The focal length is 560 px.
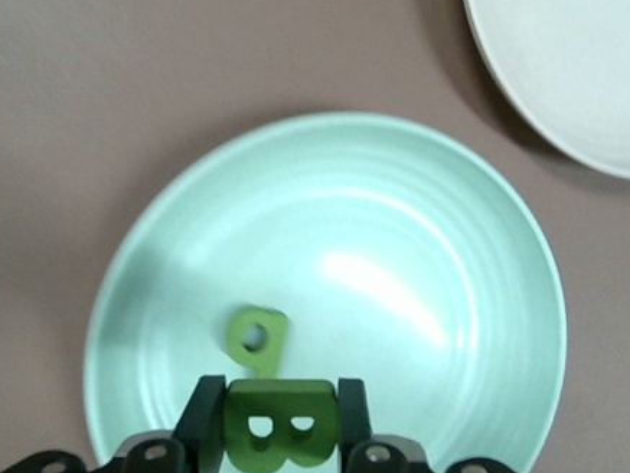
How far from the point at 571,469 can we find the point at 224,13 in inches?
11.00

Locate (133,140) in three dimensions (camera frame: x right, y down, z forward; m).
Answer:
(-0.072, -0.038, 0.219)

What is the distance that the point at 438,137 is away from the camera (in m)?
0.221

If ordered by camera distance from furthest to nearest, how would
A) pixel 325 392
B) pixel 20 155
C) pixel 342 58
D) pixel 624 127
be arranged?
1. pixel 624 127
2. pixel 342 58
3. pixel 20 155
4. pixel 325 392

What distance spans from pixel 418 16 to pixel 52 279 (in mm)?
187

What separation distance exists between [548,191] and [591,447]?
138mm

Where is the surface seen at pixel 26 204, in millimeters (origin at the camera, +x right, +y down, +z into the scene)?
(-110, -12, 212)

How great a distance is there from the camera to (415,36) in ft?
0.793

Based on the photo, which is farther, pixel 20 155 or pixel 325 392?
pixel 20 155

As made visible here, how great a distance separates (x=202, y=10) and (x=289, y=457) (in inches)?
6.61

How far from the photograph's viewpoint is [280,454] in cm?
15.4

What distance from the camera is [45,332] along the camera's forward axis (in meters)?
0.219

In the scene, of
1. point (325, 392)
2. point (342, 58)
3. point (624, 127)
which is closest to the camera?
point (325, 392)

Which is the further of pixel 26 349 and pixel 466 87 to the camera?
pixel 466 87

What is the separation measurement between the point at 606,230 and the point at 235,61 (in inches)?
7.81

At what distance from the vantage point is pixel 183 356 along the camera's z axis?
226 mm

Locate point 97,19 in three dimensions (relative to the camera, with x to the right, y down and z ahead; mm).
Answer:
(-83, -83, 210)

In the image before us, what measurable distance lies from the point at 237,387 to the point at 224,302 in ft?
0.251

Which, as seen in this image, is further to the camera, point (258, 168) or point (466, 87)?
point (466, 87)

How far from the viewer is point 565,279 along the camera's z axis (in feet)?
0.907

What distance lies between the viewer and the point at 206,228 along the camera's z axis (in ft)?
0.714

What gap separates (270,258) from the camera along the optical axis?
23.1 cm

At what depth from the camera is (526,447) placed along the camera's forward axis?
252 mm
